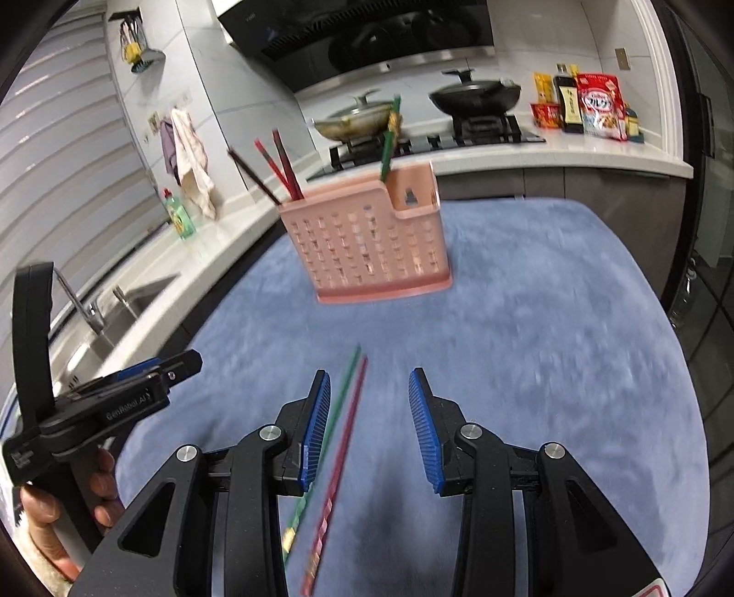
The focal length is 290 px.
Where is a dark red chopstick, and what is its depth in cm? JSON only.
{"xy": [258, 143], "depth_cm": 31.4}
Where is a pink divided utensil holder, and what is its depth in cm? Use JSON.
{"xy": [368, 239], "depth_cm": 31.4}
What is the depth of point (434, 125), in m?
1.02
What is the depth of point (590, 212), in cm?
38.6
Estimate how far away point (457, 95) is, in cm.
64.4
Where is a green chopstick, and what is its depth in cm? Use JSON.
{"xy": [289, 535], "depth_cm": 16.5}
